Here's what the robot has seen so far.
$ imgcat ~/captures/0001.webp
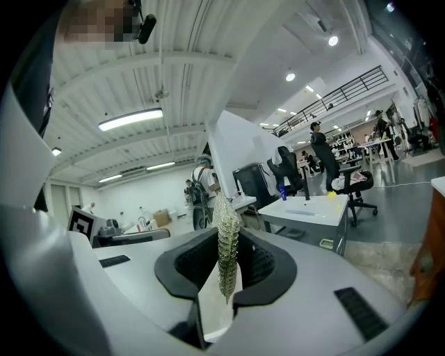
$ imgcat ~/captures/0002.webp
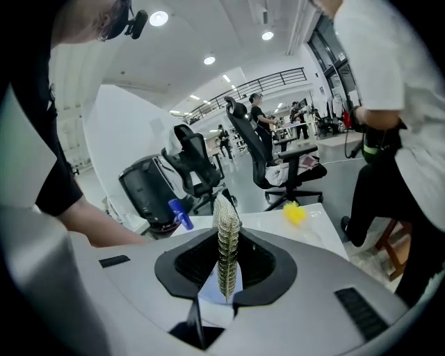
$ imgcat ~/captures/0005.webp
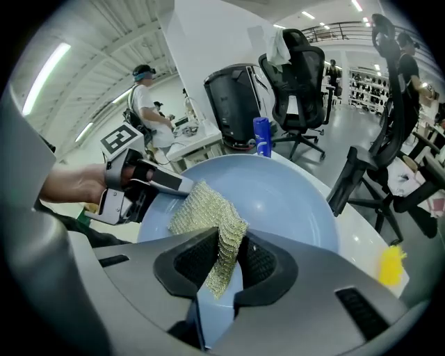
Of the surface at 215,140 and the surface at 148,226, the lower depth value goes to the surface at 148,226.
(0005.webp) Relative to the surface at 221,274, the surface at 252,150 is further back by 1.28 meters.
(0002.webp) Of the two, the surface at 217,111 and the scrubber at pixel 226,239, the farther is the surface at 217,111.
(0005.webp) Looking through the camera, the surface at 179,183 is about 0.15 meters away.
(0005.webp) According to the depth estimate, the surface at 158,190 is 0.15 meters from the camera.
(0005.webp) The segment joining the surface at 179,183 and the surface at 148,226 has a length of 0.08 meters.
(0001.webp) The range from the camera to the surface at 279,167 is 1.69 meters.
